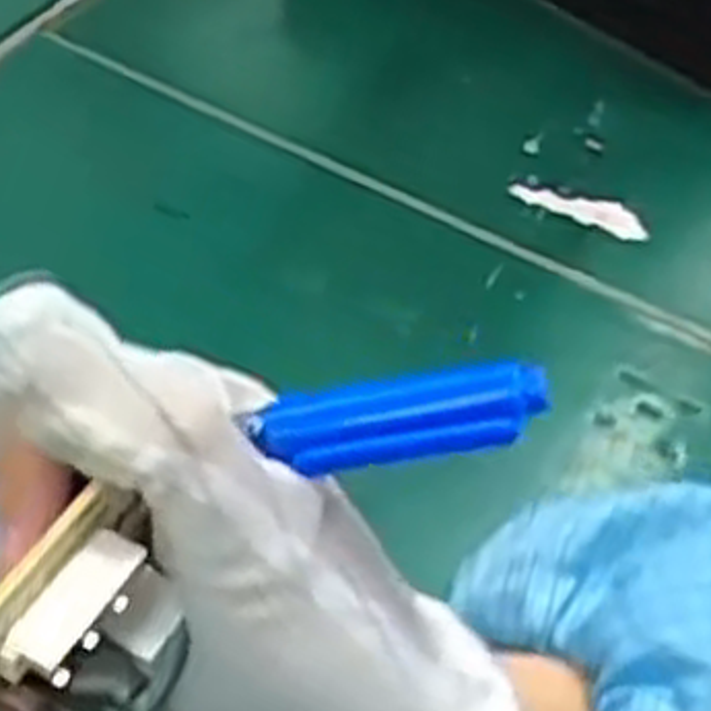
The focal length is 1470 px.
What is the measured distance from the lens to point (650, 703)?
27.1 cm

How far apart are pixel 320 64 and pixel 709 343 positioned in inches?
8.43

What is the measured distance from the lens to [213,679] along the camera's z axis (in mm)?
250

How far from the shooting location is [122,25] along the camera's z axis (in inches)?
23.51

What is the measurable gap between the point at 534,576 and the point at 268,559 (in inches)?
3.50

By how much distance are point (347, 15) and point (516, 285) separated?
7.21 inches

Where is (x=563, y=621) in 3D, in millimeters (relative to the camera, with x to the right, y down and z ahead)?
(41, 52, 299)

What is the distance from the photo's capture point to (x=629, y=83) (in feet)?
1.796

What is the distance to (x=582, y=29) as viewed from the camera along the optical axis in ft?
1.834

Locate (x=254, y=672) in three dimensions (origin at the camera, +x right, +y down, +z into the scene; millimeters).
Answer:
(-17, 52, 245)

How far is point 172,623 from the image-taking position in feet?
0.798

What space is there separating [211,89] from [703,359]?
9.74 inches

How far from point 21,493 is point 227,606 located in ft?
0.124

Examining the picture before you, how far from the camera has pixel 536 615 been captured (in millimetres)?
301

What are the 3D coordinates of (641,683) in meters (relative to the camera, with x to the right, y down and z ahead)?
(0.051, 0.059, 0.274)

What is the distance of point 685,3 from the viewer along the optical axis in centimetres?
52.3

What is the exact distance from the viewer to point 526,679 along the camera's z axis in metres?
0.289
